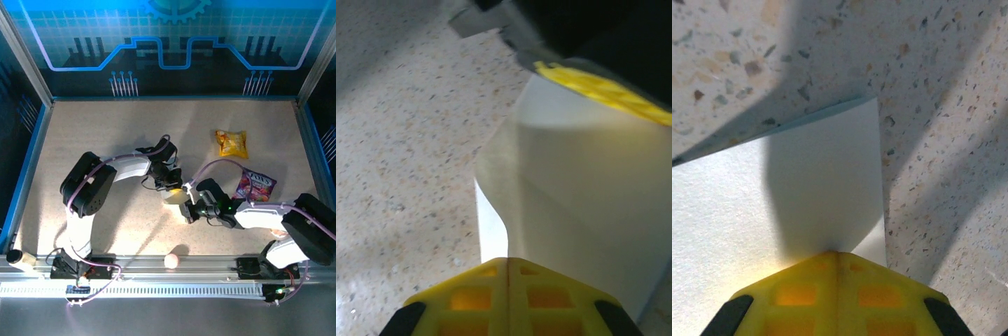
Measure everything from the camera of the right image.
In this image, the thin white paper sheet seen at [714, 210] sits on the gripper's left.
In image space, the end effector points at the thin white paper sheet seen at [714, 210] after moving up.
